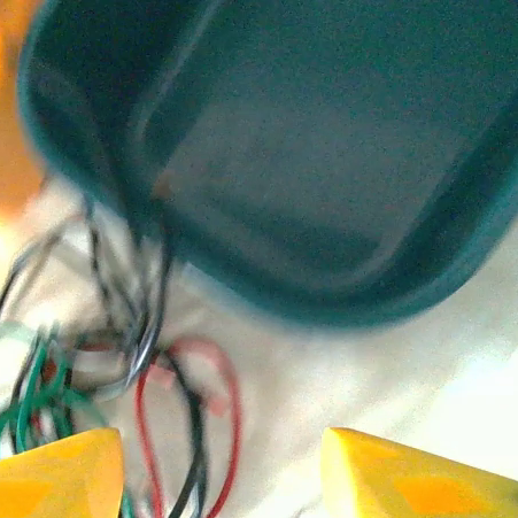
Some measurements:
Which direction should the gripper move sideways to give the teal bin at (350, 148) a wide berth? Left.
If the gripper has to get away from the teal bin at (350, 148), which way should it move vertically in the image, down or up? Down.
